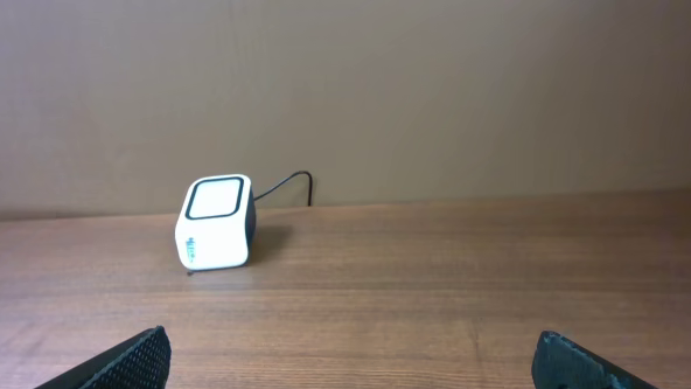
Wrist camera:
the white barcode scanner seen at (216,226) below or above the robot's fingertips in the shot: above
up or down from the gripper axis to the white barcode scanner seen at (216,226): down
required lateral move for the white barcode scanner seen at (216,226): left
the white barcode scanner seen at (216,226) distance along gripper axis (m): 0.348
